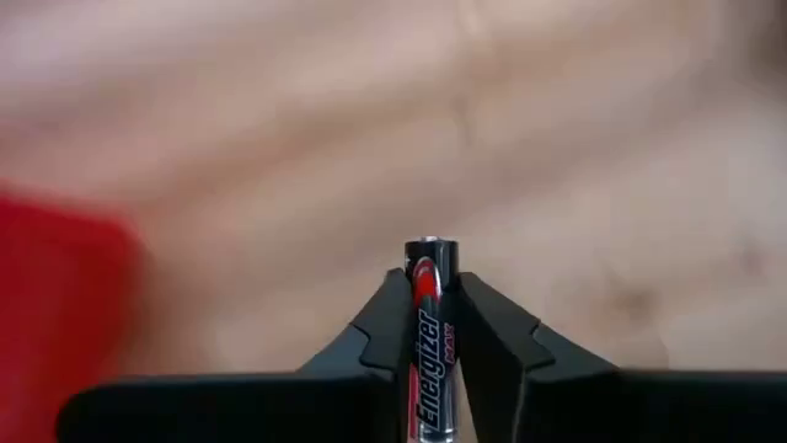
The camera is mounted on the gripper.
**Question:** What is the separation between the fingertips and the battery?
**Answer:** ~0.8 inches

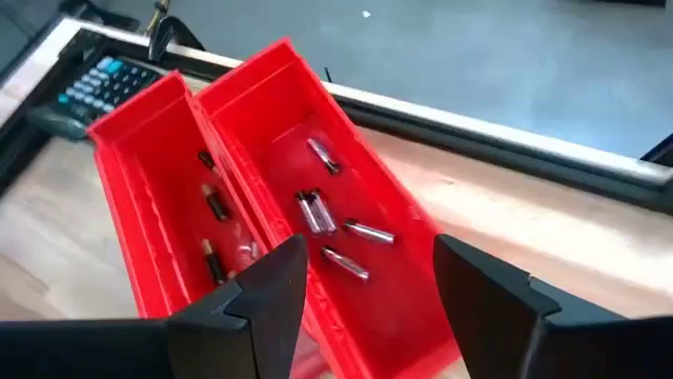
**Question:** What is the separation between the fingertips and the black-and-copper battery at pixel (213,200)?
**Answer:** ~11.8 inches

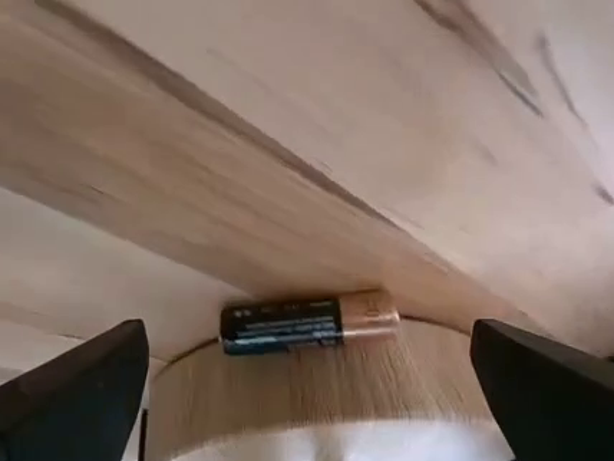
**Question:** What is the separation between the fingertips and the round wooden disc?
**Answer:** ~1.5 inches

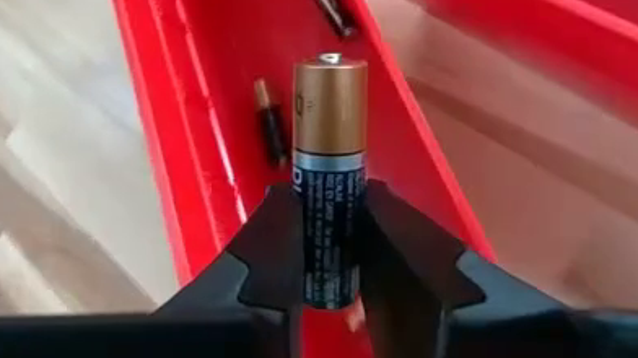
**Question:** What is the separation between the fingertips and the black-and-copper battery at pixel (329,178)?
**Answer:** ~0.7 inches

